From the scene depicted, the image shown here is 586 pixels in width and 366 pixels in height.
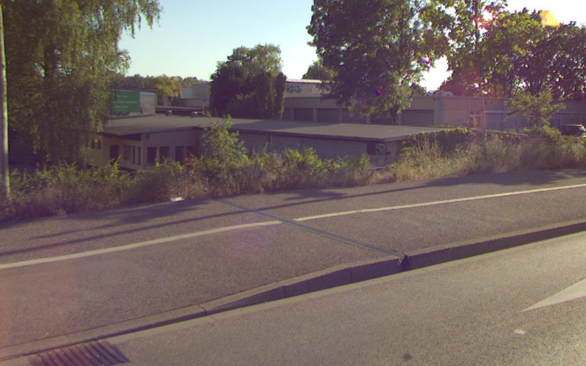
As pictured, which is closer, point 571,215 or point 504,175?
point 571,215

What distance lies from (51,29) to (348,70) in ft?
70.5

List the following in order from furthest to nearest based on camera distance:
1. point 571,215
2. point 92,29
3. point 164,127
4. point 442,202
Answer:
point 164,127 > point 92,29 > point 442,202 > point 571,215

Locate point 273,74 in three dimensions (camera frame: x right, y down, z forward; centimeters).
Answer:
(-224, -1197, 6927)

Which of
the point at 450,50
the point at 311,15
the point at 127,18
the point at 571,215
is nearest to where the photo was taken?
the point at 571,215

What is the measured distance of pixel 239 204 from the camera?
866cm

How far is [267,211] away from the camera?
8236mm

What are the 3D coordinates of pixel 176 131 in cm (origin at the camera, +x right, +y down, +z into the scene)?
(-810, -347, 4269)

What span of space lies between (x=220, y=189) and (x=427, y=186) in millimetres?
3680

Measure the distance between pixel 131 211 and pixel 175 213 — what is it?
0.58m

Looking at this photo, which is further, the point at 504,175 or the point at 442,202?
the point at 504,175

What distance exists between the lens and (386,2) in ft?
133

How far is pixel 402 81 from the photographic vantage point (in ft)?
153

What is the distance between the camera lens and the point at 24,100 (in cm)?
3395

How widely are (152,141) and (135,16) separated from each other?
328 inches

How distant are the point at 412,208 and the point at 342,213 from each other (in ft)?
3.99

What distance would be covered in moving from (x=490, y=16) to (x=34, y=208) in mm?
12308

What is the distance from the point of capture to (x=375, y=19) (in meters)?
40.7

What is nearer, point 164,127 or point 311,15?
point 164,127

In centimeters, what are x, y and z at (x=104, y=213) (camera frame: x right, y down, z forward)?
(-241, 36, 799)

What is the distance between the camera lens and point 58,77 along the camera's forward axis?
31365mm

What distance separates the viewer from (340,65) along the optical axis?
4490 centimetres

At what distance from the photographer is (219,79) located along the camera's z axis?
74411 mm
